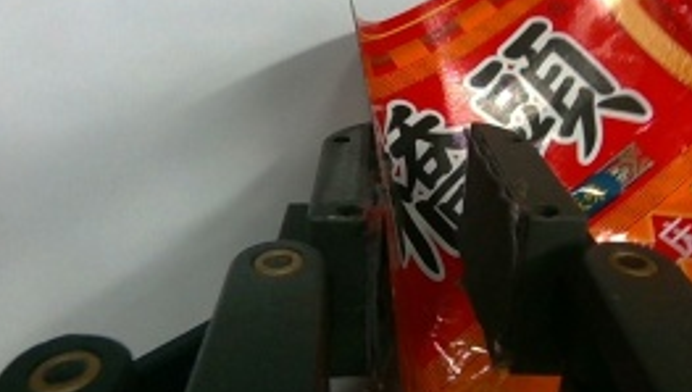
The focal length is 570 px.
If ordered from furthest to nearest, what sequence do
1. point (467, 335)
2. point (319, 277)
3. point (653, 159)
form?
point (653, 159)
point (467, 335)
point (319, 277)

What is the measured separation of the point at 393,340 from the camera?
9.0 centimetres

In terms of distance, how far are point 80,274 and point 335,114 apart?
56 mm

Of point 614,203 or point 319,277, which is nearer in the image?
point 319,277

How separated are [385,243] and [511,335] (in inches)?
0.84

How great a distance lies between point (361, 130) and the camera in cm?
10.1

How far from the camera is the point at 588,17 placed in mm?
136

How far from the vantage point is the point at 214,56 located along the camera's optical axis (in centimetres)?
11.9

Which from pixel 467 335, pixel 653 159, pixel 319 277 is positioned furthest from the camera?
pixel 653 159

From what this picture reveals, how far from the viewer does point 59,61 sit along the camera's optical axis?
115 mm

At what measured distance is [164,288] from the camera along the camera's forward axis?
10.3cm

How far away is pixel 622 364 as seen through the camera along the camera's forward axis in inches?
2.29

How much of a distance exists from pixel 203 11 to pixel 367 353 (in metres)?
0.082

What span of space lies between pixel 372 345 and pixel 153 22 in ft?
0.272

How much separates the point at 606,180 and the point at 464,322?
4.2cm

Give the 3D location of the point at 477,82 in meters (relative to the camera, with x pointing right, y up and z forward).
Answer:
(0.028, 0.024, 0.121)

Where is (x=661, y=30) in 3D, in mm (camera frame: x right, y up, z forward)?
(80, 42, 138)

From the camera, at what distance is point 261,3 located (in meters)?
0.125

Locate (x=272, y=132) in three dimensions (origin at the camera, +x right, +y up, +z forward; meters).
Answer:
(-0.015, 0.013, 0.115)

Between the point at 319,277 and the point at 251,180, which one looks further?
the point at 251,180

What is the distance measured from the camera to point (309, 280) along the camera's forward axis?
0.068m

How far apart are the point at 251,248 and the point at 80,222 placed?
4.7 centimetres

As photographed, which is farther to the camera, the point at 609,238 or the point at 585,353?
the point at 609,238
